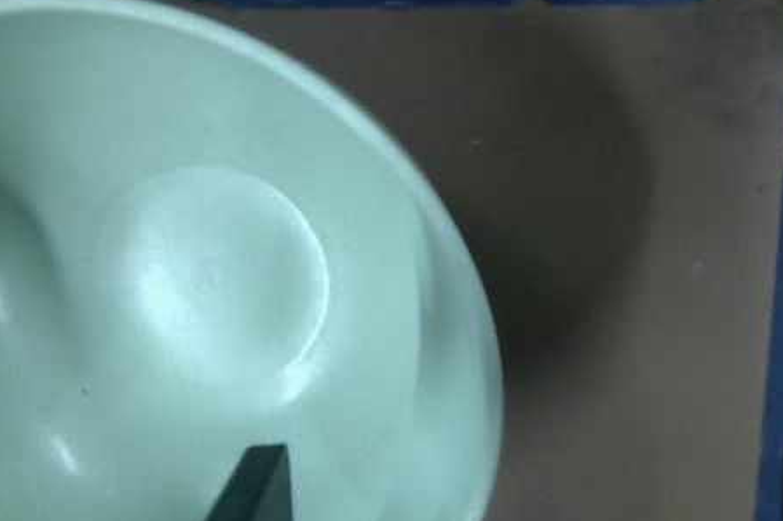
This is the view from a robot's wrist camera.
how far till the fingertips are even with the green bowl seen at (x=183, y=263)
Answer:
25 mm.
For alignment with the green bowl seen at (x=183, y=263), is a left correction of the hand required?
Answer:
Yep.
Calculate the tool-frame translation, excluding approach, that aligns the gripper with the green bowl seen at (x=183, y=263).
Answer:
Left by 76 mm, then up by 34 mm.
